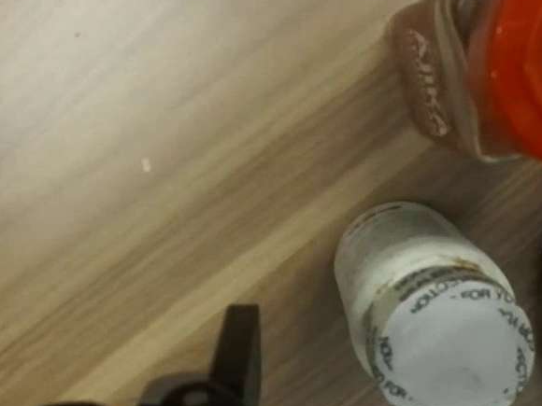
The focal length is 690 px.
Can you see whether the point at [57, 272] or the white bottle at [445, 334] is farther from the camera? The point at [57, 272]
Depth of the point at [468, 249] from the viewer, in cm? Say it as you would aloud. Eighteen centimetres
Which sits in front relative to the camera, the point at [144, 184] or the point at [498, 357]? The point at [498, 357]
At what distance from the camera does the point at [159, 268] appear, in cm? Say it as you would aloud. Twenty-five centimetres
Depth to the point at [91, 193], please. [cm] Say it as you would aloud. Twenty-four centimetres
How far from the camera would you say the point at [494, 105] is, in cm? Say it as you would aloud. Thirteen centimetres
